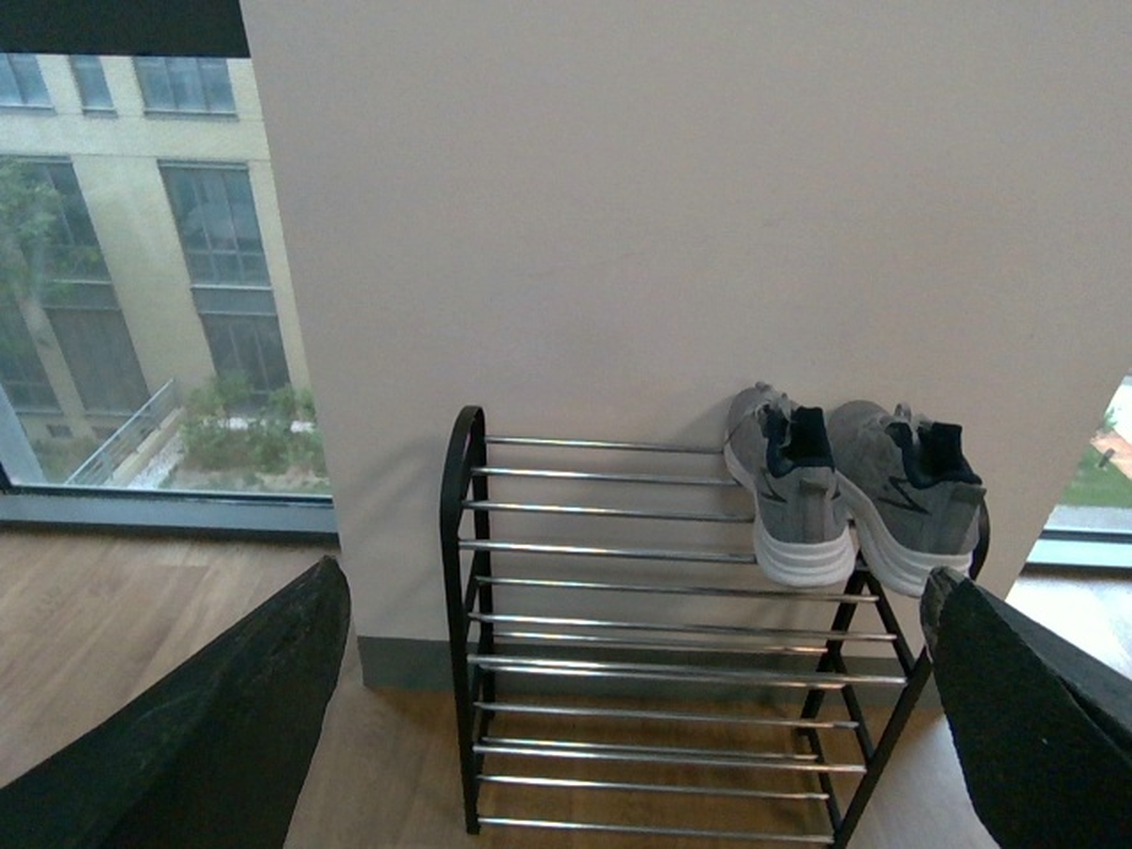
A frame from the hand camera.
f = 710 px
The grey knit sneaker at <775, 446> — how wide is it in reality?
=> 7.6 cm
How far away from the viewer does the grey knit sneaker at <775, 446> sit?
=> 61.5 cm
